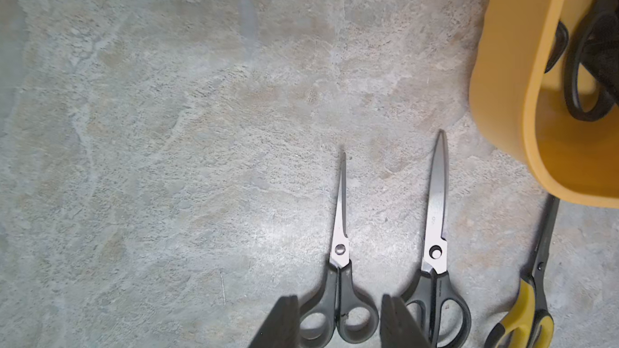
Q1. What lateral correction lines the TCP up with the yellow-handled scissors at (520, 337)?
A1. Just about 14.0 centimeters right.

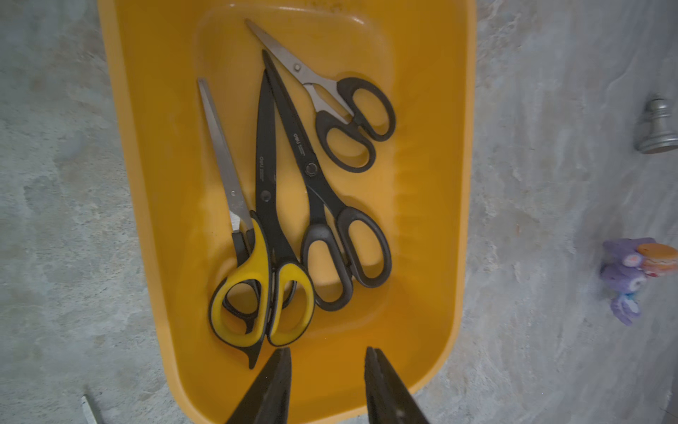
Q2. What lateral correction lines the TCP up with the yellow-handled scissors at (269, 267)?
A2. Just about 4.1 centimeters left.

